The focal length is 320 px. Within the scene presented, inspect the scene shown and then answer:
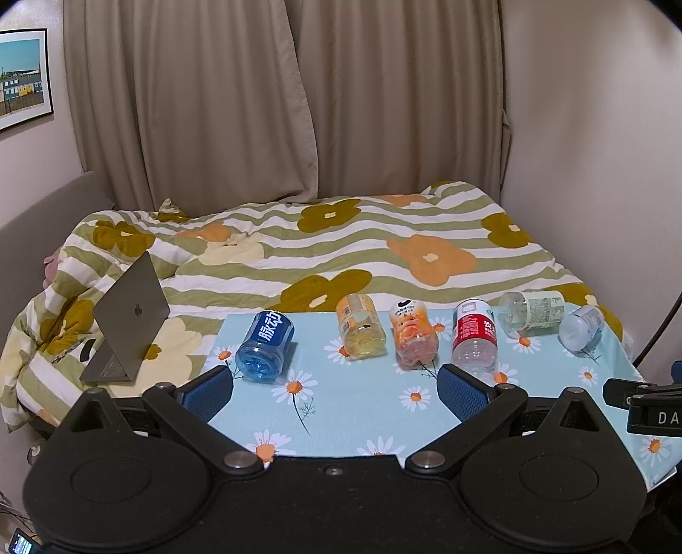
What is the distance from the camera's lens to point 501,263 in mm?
922

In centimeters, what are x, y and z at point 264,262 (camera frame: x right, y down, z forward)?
(-23.5, -11.3, 104.8)

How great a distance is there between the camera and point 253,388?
41.9 centimetres

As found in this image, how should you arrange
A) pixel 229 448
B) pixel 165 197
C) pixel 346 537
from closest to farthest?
pixel 346 537
pixel 229 448
pixel 165 197

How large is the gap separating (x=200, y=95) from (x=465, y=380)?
1612mm

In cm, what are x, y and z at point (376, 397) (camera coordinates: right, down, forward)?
(5.4, 13.1, 39.7)

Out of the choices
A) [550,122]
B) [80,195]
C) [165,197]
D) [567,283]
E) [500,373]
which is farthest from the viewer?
[165,197]

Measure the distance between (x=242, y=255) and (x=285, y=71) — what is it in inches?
31.70

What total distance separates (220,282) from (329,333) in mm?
593

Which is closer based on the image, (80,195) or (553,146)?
(553,146)

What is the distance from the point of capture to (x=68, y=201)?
101.0 centimetres

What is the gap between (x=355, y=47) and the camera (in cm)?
109.6

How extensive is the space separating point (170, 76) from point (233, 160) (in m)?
0.575

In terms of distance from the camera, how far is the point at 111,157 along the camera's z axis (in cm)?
126.8

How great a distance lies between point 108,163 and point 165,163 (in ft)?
1.148

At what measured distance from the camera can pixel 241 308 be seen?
874 millimetres

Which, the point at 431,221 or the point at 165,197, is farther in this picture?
the point at 165,197

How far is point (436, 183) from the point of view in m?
1.511

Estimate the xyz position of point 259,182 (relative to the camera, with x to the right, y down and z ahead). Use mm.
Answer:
(-360, -547, 1429)

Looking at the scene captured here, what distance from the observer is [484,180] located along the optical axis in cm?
144.8

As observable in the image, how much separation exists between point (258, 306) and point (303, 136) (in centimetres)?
80.7

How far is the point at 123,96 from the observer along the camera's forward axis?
107.8cm

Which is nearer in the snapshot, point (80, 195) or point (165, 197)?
point (80, 195)
